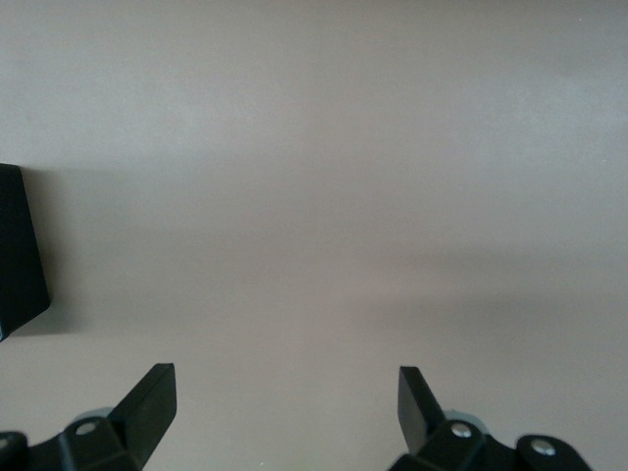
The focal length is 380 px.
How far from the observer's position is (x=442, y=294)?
22.44 inches

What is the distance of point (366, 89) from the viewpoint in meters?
0.522

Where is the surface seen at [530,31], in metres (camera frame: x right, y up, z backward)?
(0.288, 0.276, -0.506)

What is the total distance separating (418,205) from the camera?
1.797ft

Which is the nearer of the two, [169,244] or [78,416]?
[169,244]

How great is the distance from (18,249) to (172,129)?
0.267 m

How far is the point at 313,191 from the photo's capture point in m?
0.546

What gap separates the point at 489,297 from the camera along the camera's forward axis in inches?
22.43

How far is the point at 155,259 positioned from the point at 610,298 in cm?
68.8

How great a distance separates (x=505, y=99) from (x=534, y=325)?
338mm

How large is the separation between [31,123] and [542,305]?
0.793 m

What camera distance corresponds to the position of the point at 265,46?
1.685 ft

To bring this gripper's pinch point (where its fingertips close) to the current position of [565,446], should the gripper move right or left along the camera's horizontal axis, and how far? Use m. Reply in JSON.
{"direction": "right", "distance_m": 0.076}

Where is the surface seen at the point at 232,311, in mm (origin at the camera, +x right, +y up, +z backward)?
(-129, -114, -579)

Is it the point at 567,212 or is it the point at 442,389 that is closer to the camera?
the point at 567,212

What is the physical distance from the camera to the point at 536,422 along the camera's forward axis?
60.4 centimetres

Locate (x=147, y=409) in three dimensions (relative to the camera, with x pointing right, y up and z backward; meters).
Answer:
(-0.056, -0.057, -0.125)

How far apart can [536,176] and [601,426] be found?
0.421 m

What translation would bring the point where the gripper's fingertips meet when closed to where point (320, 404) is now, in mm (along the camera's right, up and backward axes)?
(17, -208, -440)

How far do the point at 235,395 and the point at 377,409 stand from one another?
8.92 inches

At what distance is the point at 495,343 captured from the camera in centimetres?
58.2

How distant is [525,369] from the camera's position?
58.9cm

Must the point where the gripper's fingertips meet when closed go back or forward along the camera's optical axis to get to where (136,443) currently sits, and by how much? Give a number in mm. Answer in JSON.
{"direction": "back", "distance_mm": 41}

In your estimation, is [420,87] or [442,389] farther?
[442,389]

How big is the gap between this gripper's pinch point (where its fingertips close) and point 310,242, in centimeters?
39.9
